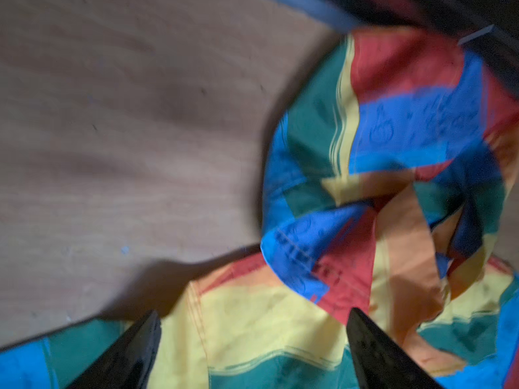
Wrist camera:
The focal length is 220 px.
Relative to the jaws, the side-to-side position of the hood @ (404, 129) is 148mm to the right.
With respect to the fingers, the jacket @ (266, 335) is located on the right.
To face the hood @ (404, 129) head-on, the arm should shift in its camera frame up.
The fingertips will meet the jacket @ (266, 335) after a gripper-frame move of 19mm to the right, 98mm down and 53mm forward.
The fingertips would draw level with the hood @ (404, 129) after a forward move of 143mm.
